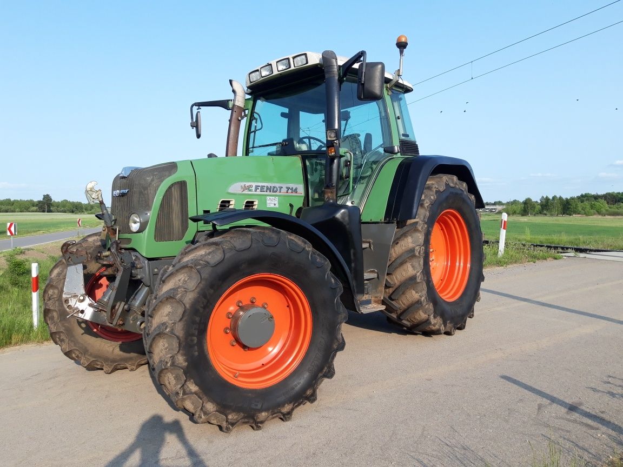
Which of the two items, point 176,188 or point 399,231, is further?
point 399,231

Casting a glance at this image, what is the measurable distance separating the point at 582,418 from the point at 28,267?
33.4ft

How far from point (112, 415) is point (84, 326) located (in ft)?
3.41

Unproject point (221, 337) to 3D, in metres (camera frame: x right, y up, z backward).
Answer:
(-0.60, -0.70, -3.27)

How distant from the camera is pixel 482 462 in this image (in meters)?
2.56

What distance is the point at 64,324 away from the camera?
3945 millimetres

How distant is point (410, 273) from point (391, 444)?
1.92 meters

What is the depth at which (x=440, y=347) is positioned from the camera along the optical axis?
15.1 feet

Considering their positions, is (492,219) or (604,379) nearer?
(604,379)

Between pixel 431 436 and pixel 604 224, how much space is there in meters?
42.0

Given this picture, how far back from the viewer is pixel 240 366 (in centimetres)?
336

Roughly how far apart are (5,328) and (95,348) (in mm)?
2000

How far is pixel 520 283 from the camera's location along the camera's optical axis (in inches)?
313

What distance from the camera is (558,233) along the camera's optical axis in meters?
27.1

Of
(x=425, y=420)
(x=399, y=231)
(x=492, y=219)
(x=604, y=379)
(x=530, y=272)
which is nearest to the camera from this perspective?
(x=425, y=420)

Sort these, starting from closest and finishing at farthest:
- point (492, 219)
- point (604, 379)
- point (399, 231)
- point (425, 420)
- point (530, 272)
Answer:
1. point (425, 420)
2. point (604, 379)
3. point (399, 231)
4. point (530, 272)
5. point (492, 219)

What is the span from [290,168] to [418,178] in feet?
4.08

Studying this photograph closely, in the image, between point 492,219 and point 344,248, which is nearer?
point 344,248

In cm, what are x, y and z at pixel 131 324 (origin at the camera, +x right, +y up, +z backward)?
(-126, -63, -341)

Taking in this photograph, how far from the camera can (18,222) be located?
181 feet

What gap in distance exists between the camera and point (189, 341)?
2863 mm

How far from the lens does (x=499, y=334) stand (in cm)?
500

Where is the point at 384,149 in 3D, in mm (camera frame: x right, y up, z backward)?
(745, 861, -4988)
